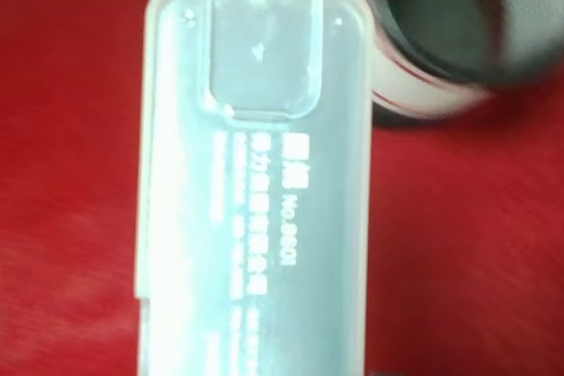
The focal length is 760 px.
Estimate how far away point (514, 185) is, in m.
0.33
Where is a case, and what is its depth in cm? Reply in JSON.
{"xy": [252, 253], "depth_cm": 11.7}
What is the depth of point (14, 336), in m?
0.30
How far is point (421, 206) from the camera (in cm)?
32.1
